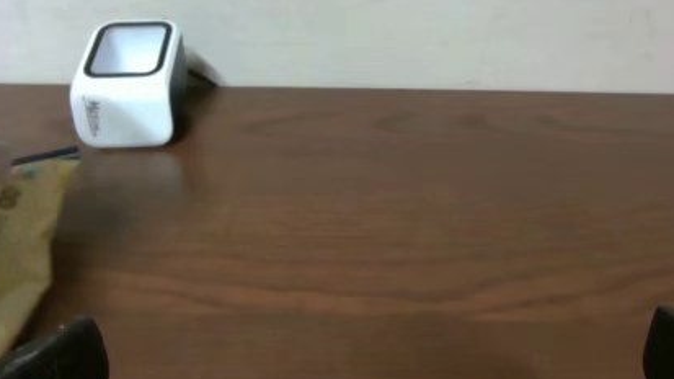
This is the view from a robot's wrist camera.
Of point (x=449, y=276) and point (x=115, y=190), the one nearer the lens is point (x=449, y=276).
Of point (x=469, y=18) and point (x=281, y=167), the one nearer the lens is point (x=281, y=167).
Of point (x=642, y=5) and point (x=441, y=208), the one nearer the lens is point (x=441, y=208).
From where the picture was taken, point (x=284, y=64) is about 58.3cm away.
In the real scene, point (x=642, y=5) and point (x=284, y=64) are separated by 37.9cm, point to point.
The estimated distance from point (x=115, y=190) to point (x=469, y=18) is 37.7cm.
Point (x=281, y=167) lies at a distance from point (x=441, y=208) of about 14.2cm.
